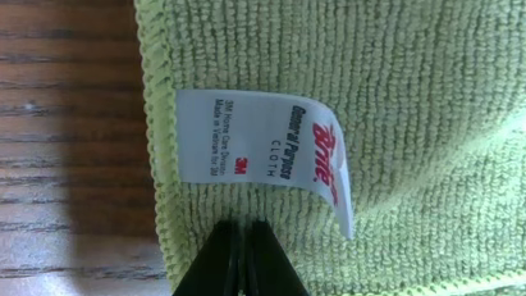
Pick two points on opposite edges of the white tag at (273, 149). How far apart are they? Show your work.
True size ≈ 3.6 cm
Edge pixels: (176, 116), (347, 174)
Apparent size = √((347 - 176)² + (174 - 116)²) = 181 px
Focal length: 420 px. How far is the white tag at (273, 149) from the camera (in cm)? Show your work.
Depth = focal length · true size / apparent size = 420 · 3.6 / 181 = 8.4 cm
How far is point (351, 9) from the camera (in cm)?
7.8
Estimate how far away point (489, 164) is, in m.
0.09
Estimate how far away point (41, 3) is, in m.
0.09
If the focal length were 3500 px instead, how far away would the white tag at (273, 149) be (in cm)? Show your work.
Depth = focal length · true size / apparent size = 3500 · 3.6 / 181 = 69.6 cm
